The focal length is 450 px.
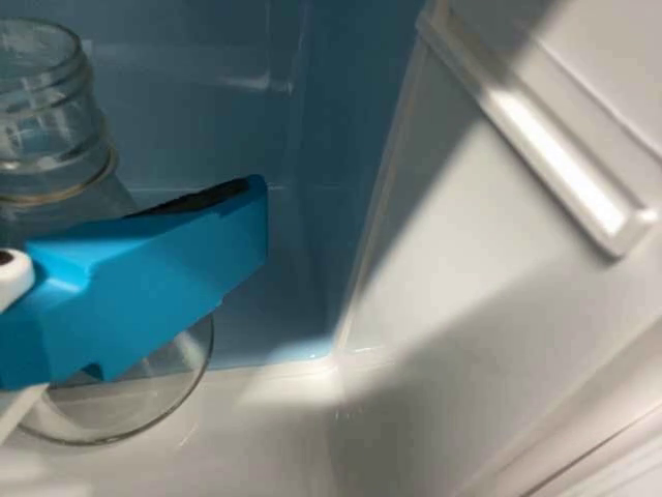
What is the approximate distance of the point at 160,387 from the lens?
195 millimetres

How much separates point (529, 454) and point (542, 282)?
42mm

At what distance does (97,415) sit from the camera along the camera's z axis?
186mm

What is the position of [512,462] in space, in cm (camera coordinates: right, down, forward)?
(4.2, 4.9, 10.4)

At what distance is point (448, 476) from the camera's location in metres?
0.12

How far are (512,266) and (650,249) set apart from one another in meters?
0.03

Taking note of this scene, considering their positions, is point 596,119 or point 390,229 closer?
point 596,119

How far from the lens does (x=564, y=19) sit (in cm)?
7.5

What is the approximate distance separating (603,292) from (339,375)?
0.16 metres

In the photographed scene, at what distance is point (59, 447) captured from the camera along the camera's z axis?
0.597ft

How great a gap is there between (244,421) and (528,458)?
0.427 ft

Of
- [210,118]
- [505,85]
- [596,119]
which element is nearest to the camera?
[596,119]

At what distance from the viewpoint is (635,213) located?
0.06 m

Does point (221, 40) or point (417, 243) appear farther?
point (221, 40)

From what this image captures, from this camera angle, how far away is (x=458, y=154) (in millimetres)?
109

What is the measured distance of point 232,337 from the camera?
226 mm

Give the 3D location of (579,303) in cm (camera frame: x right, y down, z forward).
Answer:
(4.2, 0.9, 7.6)
